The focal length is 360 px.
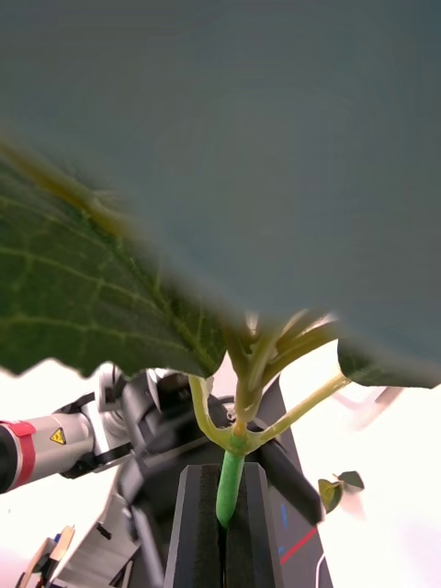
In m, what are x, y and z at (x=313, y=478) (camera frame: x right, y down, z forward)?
(0.190, 0.355, 0.696)

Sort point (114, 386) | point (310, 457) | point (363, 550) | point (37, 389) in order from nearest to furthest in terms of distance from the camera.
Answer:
1. point (114, 386)
2. point (363, 550)
3. point (310, 457)
4. point (37, 389)

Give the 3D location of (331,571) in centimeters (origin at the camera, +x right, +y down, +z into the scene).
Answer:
(17.7, 42.6, 54.9)

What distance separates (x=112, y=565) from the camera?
10.885 feet

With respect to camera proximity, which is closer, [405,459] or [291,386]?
[405,459]

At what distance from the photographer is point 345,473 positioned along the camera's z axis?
618mm

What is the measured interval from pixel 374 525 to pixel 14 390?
220.1 centimetres

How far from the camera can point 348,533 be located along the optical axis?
558 mm

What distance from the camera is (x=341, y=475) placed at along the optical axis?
62.1 centimetres

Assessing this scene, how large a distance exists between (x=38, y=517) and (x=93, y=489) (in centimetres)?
55.3

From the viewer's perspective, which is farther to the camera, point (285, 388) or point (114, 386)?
point (285, 388)

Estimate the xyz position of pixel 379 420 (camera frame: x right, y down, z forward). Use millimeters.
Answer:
(285, 218, 624)

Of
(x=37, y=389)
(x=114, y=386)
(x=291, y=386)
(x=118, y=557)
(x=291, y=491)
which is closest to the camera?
(x=291, y=491)

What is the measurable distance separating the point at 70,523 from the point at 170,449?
3.542m

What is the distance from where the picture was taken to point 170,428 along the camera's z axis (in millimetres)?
273

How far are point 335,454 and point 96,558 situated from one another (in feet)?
11.751

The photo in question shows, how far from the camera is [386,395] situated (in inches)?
25.28

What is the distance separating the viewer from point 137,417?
1.037 ft

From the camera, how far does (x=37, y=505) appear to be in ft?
9.790

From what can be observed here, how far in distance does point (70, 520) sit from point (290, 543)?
3.133m

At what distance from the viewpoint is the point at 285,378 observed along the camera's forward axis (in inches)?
39.86

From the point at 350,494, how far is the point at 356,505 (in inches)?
0.85
